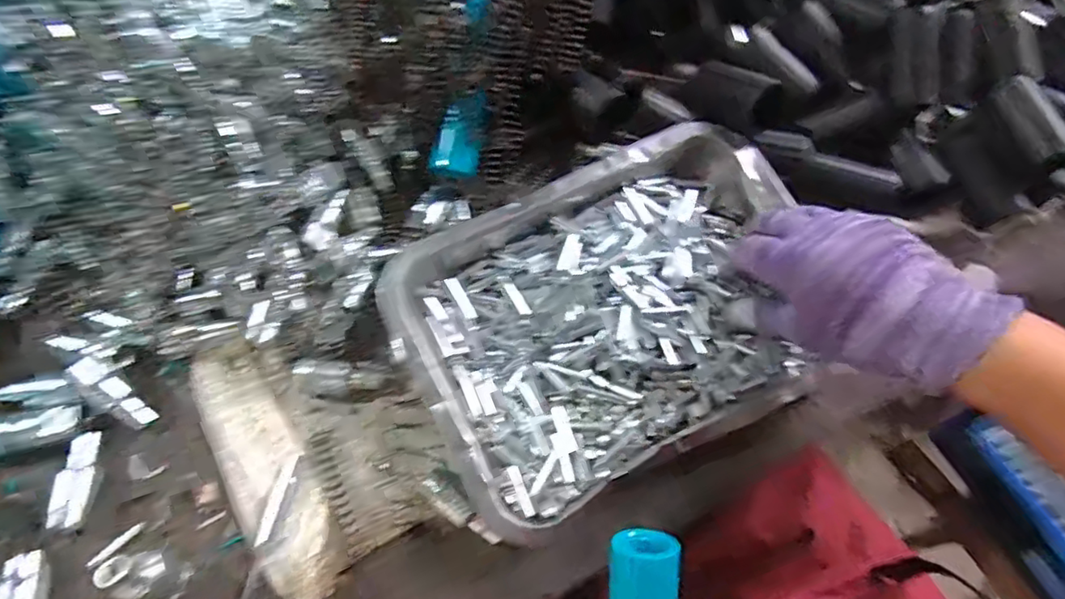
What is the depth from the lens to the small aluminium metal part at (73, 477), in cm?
32.7
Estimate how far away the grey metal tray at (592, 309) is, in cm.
34.6
